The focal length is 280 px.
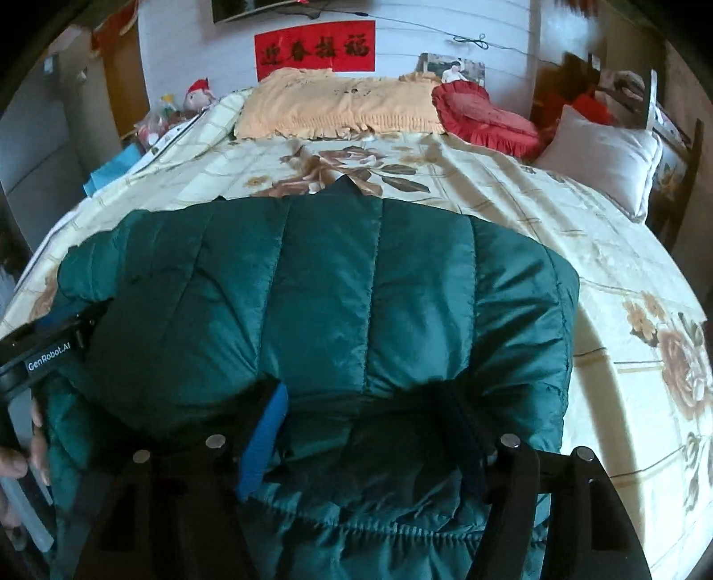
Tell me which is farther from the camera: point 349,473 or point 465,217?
point 465,217

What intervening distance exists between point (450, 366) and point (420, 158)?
0.404m

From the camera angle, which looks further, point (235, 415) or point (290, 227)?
point (290, 227)

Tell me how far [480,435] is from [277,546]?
3.71 inches

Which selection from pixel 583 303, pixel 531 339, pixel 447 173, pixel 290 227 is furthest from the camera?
pixel 447 173

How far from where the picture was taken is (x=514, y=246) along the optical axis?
0.128 meters

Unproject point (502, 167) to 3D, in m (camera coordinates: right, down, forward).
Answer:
(0.256, -0.265, 0.389)

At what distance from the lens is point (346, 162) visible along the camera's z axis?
37.5 cm

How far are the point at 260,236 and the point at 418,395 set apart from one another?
0.357ft

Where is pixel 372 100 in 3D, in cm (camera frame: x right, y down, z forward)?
(4.0, -64.7, 63.5)

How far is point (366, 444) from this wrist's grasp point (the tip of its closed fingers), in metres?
0.031

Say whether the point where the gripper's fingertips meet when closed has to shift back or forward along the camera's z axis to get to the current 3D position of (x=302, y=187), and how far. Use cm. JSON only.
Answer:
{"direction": "forward", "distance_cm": 19.3}

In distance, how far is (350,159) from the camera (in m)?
0.386

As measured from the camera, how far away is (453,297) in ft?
0.379

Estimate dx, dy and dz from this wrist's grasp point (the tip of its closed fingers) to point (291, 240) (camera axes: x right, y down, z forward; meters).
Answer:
(-0.035, -0.074, 0.002)

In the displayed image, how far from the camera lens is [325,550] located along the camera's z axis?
0.270 ft

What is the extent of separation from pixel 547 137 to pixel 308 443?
40.37 inches

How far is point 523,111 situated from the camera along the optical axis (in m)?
0.722

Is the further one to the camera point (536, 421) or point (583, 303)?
point (583, 303)

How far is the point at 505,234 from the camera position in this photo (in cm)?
13.4

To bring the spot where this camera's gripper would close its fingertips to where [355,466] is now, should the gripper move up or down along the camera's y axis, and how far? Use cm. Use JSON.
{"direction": "down", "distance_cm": 2.3}

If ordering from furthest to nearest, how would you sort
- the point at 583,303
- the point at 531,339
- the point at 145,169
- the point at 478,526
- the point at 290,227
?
1. the point at 145,169
2. the point at 583,303
3. the point at 290,227
4. the point at 531,339
5. the point at 478,526

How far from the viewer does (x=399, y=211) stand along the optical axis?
13.9 cm

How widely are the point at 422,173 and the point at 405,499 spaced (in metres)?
0.382

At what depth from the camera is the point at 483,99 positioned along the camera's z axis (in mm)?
688

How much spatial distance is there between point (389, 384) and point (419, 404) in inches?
0.61

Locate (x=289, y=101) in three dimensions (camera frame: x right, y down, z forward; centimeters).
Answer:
(-21.9, -67.7, 65.2)
